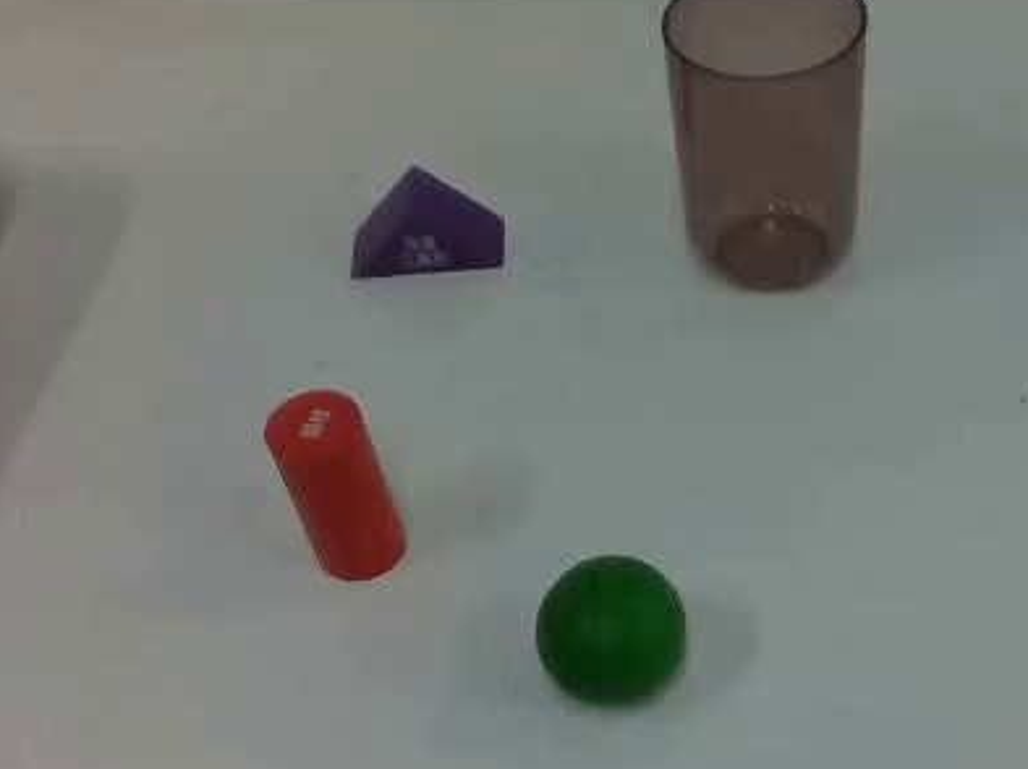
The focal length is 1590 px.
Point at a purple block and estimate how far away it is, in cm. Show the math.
Pixel: (425, 226)
Edge pixels: (363, 225), (499, 214)
Apparent size = sqrt((499 - 363)^2 + (225 - 214)^2) = 136 px
Real size: about 5.2 cm
Depth = focal length * real size / apparent size = 1590 * 5.2 / 136 = 60.8 cm
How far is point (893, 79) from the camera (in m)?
0.681
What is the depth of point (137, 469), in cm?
54.9
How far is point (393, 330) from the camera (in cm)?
59.1
